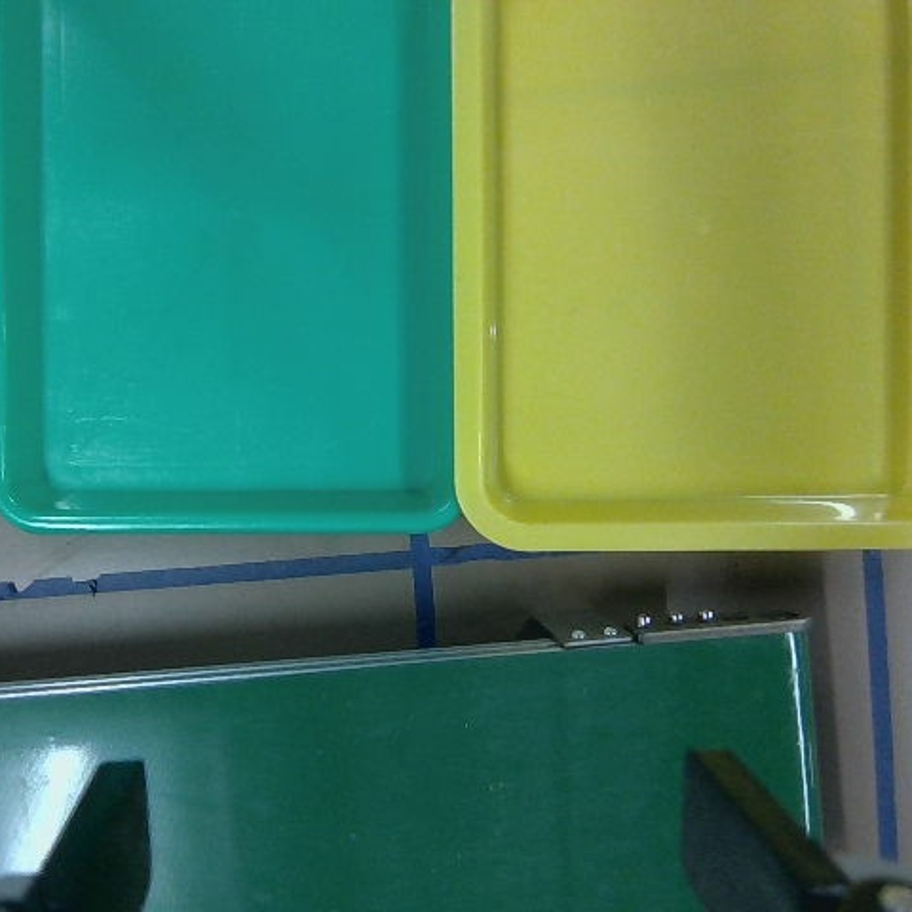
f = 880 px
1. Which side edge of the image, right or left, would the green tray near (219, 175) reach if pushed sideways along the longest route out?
right
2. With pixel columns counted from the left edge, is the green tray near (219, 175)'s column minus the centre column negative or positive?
negative
